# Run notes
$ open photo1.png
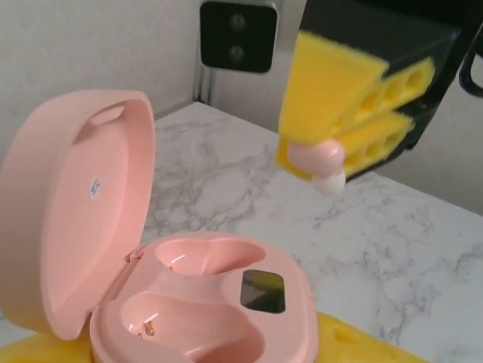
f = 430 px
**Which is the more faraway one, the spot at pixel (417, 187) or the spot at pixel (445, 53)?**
the spot at pixel (417, 187)

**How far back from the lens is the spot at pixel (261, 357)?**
around 0.064 m

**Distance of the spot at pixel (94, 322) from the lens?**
around 0.069 m

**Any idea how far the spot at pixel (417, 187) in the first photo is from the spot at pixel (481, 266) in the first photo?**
around 0.230 m

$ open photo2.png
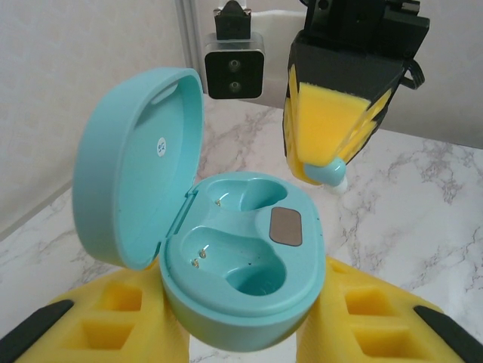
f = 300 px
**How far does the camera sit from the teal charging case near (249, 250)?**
around 0.076 m

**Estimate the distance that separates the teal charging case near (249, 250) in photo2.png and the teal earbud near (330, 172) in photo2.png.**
around 0.087 m

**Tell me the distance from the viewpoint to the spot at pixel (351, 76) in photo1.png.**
around 0.151 m

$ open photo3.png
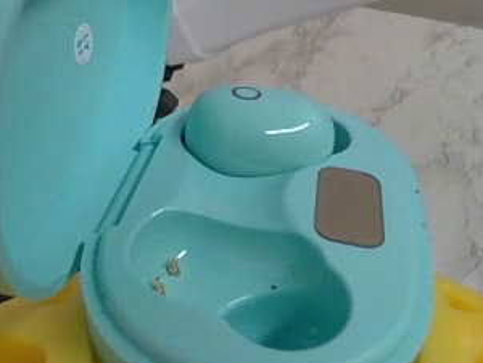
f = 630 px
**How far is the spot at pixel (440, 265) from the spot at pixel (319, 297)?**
around 0.425 m

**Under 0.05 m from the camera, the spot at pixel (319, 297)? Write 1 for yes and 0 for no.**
0

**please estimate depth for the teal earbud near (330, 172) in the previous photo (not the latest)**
around 0.148 m

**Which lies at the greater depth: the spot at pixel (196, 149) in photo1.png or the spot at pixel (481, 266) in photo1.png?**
the spot at pixel (196, 149) in photo1.png

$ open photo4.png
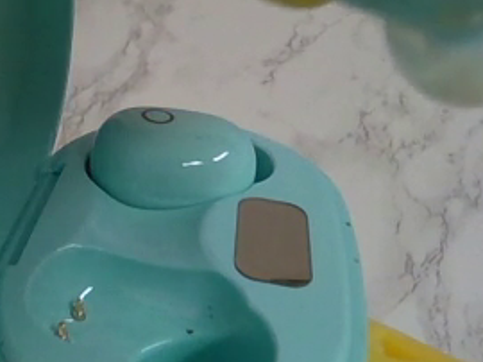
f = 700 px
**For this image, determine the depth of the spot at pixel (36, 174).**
around 0.095 m

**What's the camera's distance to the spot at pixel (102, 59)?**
around 0.489 m

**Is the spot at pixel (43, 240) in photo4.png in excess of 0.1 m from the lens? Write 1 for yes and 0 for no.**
0

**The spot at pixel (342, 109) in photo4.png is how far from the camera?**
around 0.472 m

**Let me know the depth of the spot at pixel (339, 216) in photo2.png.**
around 0.457 m

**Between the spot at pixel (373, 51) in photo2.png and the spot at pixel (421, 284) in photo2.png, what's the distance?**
around 0.325 m

